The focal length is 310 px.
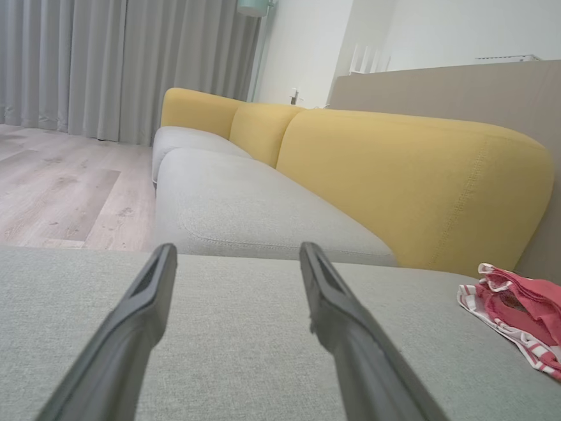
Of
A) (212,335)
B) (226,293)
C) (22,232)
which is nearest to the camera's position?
(212,335)

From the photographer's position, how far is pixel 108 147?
9.103 feet

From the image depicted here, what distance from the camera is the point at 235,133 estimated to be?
2.57 meters

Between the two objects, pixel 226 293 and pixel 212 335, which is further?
pixel 226 293

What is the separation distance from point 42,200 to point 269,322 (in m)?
1.52

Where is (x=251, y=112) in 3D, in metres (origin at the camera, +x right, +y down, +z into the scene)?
(-0.210, -0.699, 2.270)

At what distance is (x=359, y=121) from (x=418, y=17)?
0.96 m

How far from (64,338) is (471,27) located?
5.800ft

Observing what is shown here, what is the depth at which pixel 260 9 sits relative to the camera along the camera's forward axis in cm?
288.3

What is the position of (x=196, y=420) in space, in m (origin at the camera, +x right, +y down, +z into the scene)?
(-0.055, 0.139, 0.192)

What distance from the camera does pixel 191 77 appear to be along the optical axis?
3332 millimetres

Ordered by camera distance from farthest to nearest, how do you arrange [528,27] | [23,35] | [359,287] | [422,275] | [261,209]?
1. [23,35]
2. [528,27]
3. [261,209]
4. [422,275]
5. [359,287]

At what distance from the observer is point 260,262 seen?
48.4cm

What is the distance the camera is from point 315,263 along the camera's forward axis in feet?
0.31

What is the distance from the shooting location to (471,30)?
4.645 feet

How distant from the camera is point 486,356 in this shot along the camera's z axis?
1.189 ft

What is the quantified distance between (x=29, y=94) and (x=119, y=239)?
109.41 inches

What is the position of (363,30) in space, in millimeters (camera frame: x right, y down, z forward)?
(464, -1018, 1885)

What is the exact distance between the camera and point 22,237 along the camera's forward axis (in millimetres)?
989

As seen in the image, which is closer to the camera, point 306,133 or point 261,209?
point 261,209

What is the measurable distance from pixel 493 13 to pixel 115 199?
186.6 centimetres

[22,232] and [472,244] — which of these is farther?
[22,232]

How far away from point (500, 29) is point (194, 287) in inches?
60.85
